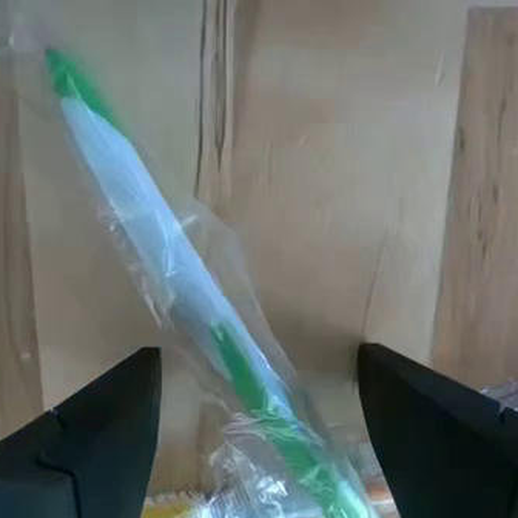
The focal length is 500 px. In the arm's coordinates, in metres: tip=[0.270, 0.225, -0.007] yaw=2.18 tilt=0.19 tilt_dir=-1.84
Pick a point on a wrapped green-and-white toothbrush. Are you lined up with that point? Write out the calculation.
Wrapped green-and-white toothbrush: at (165, 278)
Going straight down, the gripper lands at: (269, 362)
Gap right in the picture: about -0.022 m
Gap up in the picture: about 0.019 m
Picture right, in the arm's axes = (cos(yaw), sin(yaw)) = (cos(2.18), sin(2.18)) = (-0.572, 0.820)
Picture up, in the arm's axes = (-sin(yaw), cos(yaw)) = (-0.820, -0.572)
Move = gap right * picture right + gap up * picture up = -0.022 * (-0.572, 0.820) + 0.019 * (-0.820, -0.572) = (-0.003, -0.029) m
Target = tip + move = (0.270, 0.225) + (-0.003, -0.029) = (0.267, 0.196) m
Length of the move = sqrt((-0.003)^2 + (-0.029)^2) = 0.029 m
Lined up (within 0.02 m)? 0.029 >= 0.02, so no
